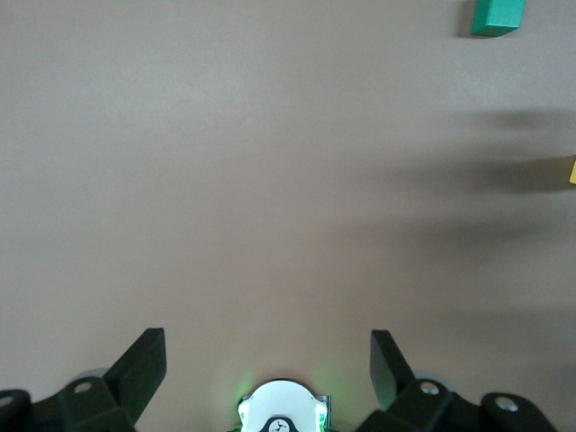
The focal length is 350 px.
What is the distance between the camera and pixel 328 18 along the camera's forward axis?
554 millimetres

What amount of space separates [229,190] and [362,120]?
10.43 inches

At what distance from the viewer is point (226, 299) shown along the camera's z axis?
69.6cm

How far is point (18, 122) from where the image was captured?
0.619m

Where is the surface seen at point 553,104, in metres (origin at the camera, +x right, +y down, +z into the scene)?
(0.437, -0.191, 0.575)

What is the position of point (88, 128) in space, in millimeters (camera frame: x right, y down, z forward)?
(-360, -163, 616)

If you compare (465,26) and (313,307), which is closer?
(465,26)

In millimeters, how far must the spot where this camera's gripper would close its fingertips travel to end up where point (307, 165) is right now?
482

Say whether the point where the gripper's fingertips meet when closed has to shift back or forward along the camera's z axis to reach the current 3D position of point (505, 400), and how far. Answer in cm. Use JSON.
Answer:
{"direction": "back", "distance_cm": 6.7}

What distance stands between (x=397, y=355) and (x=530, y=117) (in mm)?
623

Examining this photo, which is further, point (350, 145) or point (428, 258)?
point (428, 258)

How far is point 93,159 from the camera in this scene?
2.073 ft

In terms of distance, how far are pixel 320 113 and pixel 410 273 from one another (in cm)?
34.1

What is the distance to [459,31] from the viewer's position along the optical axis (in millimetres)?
550

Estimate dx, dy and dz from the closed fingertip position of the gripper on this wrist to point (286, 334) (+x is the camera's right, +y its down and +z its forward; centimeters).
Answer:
(0.2, 17.2, 54.7)

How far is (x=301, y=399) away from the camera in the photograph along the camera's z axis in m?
0.723

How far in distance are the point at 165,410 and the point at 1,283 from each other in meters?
0.437

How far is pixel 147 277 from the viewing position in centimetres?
69.1

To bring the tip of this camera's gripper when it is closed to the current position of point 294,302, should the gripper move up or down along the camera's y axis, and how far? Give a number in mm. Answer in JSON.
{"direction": "down", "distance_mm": 102}

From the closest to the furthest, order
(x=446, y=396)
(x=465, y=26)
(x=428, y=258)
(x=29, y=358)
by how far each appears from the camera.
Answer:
(x=446, y=396), (x=465, y=26), (x=428, y=258), (x=29, y=358)

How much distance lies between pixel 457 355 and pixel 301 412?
1.111 feet

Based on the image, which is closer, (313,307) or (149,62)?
(149,62)

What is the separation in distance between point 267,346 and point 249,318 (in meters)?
0.073

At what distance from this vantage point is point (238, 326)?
71.1cm

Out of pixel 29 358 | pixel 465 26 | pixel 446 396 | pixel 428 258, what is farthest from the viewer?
pixel 29 358

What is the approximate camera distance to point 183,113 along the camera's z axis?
0.604 meters

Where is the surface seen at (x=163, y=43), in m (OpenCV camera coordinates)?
(-0.211, -0.292, 0.574)
